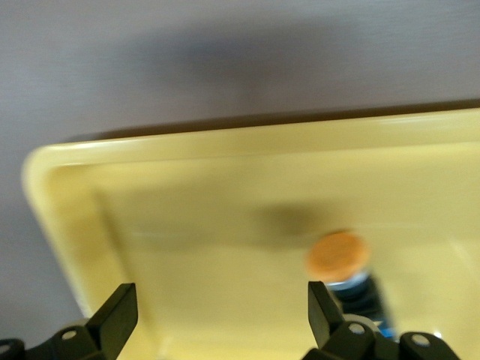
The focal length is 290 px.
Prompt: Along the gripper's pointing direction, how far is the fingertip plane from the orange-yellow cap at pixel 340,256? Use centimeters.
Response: 1.6 cm

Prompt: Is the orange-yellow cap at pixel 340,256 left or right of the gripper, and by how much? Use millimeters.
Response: right 72 mm

